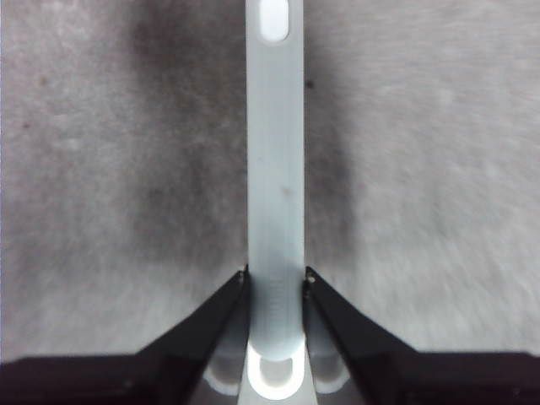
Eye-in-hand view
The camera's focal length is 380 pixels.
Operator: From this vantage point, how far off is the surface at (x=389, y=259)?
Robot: 17.1 centimetres.
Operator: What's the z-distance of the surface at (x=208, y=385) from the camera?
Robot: 8.3 centimetres.
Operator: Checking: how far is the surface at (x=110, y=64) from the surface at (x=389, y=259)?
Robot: 14.5 centimetres.
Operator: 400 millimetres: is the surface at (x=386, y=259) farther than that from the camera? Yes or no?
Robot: No.
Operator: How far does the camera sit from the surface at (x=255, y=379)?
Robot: 12.1 centimetres.
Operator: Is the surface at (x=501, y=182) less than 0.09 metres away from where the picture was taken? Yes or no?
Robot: No.
